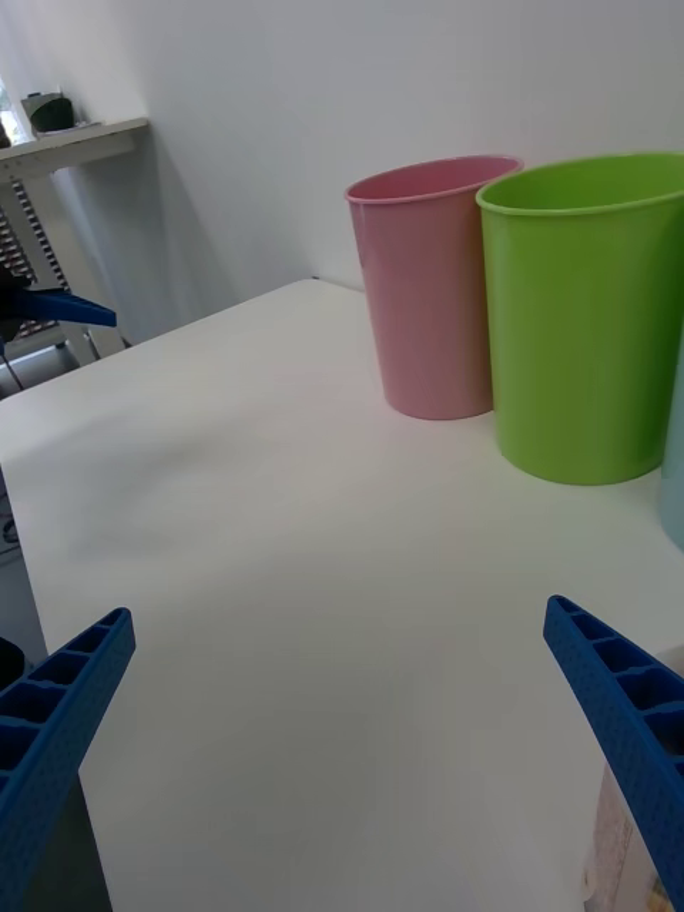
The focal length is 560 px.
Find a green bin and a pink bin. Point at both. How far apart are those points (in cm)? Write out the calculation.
Green bin: pixel (587, 315), depth ≈ 37.7 cm
Pink bin: pixel (432, 284), depth ≈ 50.0 cm
Offset in the image plane ≈ 10.3 cm
Depth offset = 50.0 − 37.7 = 12.3 cm
Total distance = √(offset in the image plane² + depth offset²) = √(10.3² + 12.3²) = 16.0 cm
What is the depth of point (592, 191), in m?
0.457
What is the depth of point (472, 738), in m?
0.312
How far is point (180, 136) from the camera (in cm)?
127.8
